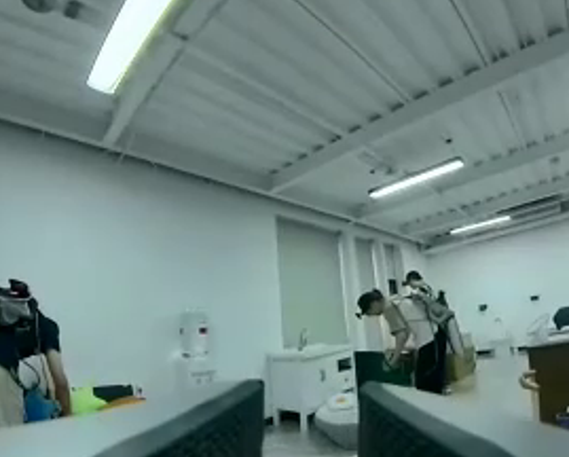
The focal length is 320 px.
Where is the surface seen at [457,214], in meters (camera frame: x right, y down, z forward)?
(2.870, -0.230, 4.842)

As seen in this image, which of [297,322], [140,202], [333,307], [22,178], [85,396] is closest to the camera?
[85,396]

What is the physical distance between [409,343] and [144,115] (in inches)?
117.69

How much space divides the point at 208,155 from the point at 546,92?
11.329 feet

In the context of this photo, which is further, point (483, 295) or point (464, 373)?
point (483, 295)

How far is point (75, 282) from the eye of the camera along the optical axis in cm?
240.4

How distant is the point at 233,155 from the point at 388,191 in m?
1.809

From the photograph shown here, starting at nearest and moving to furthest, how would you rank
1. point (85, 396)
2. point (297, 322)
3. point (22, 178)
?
point (85, 396)
point (22, 178)
point (297, 322)

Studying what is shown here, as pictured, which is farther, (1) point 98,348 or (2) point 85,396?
(1) point 98,348

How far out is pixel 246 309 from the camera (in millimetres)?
3413

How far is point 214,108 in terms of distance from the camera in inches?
103.60

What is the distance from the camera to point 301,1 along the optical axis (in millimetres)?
1659

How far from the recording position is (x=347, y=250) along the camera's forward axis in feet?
16.372

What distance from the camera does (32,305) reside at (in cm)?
142.6

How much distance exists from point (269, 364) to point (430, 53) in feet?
10.920

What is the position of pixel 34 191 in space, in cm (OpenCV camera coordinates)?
(-211.5, -30.8, 235.0)

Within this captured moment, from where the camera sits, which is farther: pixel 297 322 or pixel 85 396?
pixel 297 322

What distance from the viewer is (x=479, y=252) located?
503.7 centimetres

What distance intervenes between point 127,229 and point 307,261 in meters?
2.449

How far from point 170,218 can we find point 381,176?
8.637 ft

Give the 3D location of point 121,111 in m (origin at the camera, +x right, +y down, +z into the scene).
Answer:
(-1.242, -0.883, 2.227)

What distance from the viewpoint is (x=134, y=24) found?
1.359 metres

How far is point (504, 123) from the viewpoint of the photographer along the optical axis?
2.831 metres
